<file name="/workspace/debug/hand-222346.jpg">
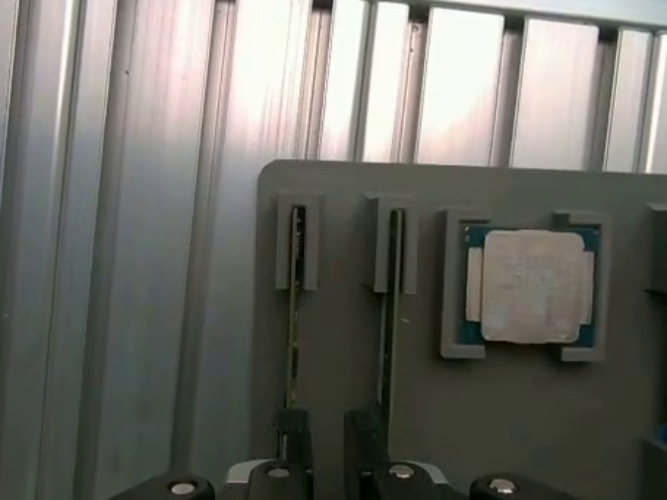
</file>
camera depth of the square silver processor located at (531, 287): 224 mm
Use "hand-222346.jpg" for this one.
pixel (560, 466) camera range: 241 mm
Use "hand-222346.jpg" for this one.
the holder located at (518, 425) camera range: 239 mm
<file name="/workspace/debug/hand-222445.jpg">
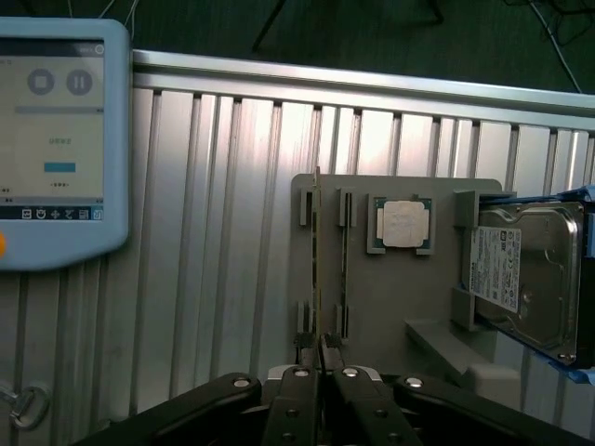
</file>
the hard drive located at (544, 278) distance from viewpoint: 238 mm
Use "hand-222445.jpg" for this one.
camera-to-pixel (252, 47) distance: 1163 mm
